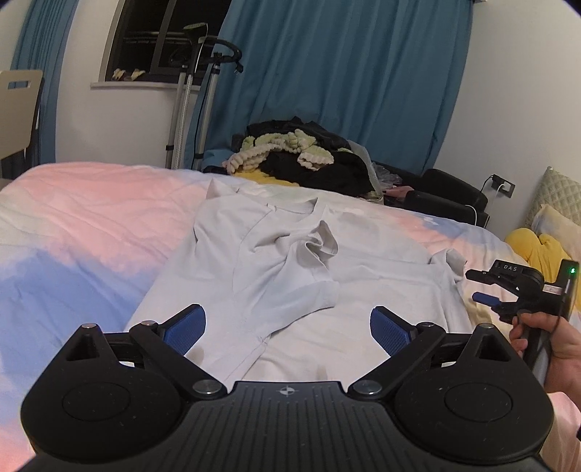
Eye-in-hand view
Compute the norm of the vector from the pastel pink-and-blue bed quilt near [84, 218] to pixel [401, 139]. Reply in plain English. Write "can't see it" for anything that's not in the picture.
Roughly 1885mm.
how far away is the pale grey cotton T-shirt near [276, 261] from the camera in this shot
Reply in plain English. Write "can't see it" for anything that's not in the picture.
Close to 355mm.
Camera distance of pixel [250, 259]? Reply in plain English.
Roughly 343mm.
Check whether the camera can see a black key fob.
no
